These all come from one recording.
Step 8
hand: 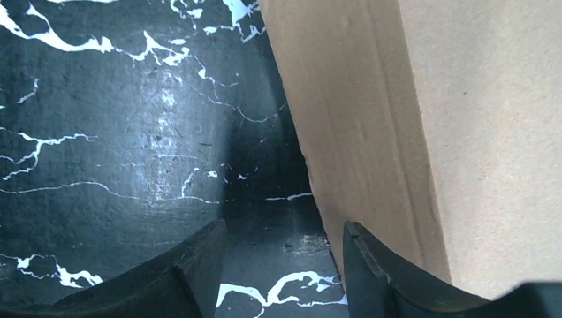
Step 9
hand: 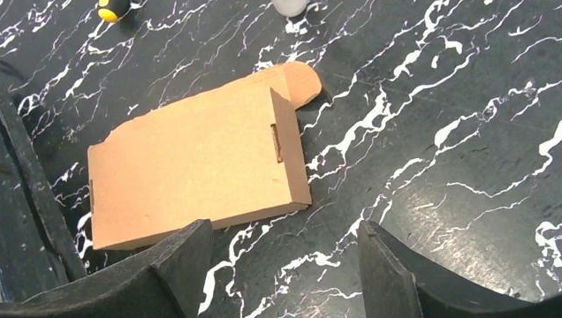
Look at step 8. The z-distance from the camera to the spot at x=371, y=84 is 14.6 centimeters.
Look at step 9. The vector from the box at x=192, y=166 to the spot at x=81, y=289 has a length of 22.7 centimeters.
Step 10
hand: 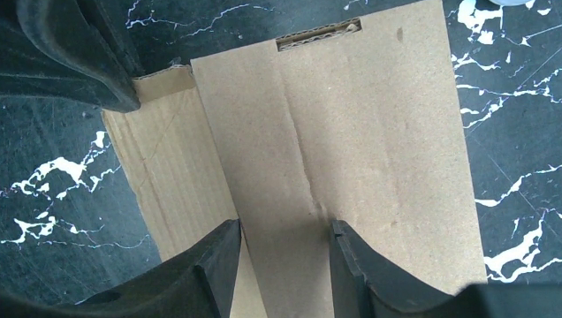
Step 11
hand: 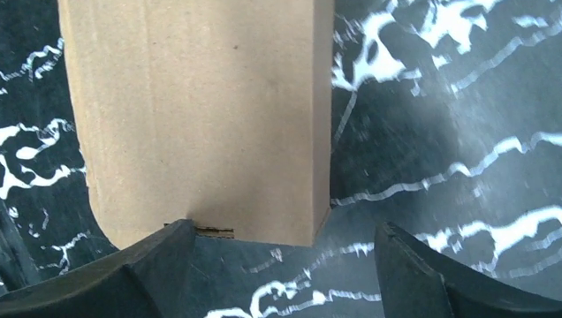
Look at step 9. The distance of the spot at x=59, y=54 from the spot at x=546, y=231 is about 56.3 centimeters.
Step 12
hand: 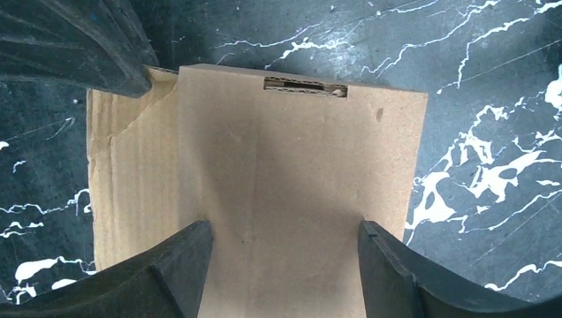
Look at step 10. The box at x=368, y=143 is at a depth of 14.0 centimeters.
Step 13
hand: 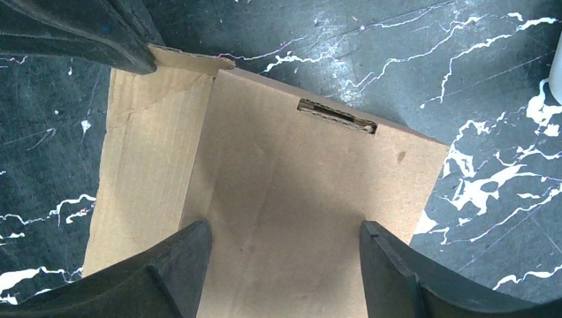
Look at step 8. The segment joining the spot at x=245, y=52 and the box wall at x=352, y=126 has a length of 5.7 centimeters.
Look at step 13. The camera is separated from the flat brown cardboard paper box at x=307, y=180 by 14.5 centimeters.
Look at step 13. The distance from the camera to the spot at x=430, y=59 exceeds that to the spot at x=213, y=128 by 4.2 centimeters.
